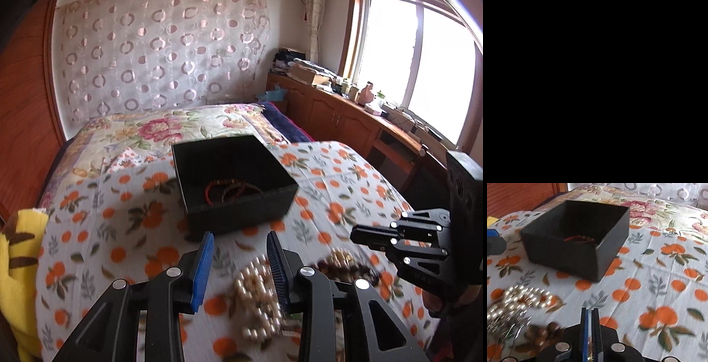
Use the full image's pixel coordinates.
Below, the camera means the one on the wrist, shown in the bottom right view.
(1) Pixel (675, 281) from pixel (512, 243), distance?
(A) 0.493 metres
(B) 0.809 metres
(C) 0.183 metres
(D) 0.300 metres
Solution: (D)
(2) Order pixel (622, 307) and pixel (490, 276) by distance to the camera: which is closest?
(A) pixel (622, 307)
(B) pixel (490, 276)
Solution: (A)
(3) Judge whether pixel (496, 184) lies more than 2 metres away from the camera.
(A) Yes
(B) No
Solution: (B)
(4) Estimate how far from the lens pixel (516, 264) is.
(A) 0.499 metres
(B) 0.131 metres
(C) 0.256 metres
Solution: (C)
(5) what is distance of pixel (512, 243) to the camera
(A) 0.307 metres
(B) 0.092 metres
(C) 0.168 metres
Solution: (A)
(6) Which is at a greater distance from the camera, pixel (675, 281) or pixel (632, 320)?
(A) pixel (675, 281)
(B) pixel (632, 320)
Solution: (A)
